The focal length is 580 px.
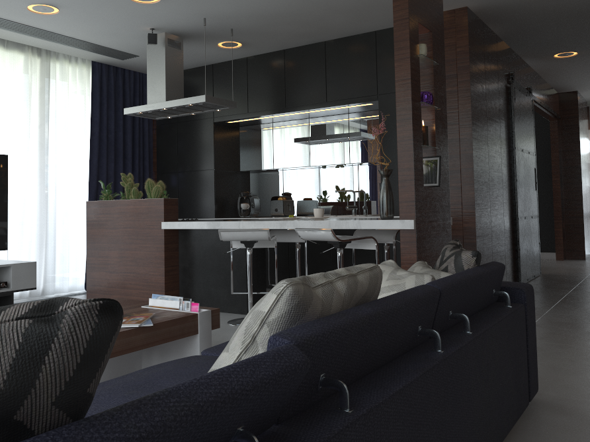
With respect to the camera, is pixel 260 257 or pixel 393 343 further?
pixel 260 257

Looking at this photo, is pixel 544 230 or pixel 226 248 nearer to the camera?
pixel 226 248

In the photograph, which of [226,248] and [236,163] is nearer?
[226,248]

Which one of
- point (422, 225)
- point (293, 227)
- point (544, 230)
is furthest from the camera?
point (544, 230)

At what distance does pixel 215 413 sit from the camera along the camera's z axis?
0.83m

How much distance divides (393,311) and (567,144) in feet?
28.0

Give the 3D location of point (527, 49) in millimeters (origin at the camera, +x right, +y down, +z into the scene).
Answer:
(2568, -1892, 6401)

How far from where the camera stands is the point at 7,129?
5.62 m

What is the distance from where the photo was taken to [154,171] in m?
7.19

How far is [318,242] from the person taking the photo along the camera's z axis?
19.5 ft

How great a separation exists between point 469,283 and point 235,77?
16.3 ft

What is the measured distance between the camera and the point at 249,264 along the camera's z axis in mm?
4440

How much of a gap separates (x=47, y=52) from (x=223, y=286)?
3.24 meters

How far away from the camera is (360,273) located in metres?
1.47

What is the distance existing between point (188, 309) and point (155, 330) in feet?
1.17

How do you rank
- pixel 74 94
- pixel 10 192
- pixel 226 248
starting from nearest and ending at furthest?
pixel 226 248 → pixel 10 192 → pixel 74 94

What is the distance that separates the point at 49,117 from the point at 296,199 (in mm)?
2857

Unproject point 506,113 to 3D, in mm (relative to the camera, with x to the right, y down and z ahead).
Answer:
(2180, -1107, 6023)

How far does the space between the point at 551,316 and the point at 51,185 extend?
4.86 meters

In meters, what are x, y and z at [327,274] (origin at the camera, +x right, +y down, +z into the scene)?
(0.08, 0.13, 1.39)

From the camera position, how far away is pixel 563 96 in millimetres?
8936

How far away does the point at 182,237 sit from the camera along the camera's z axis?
202 inches

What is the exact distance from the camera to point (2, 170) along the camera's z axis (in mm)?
4212
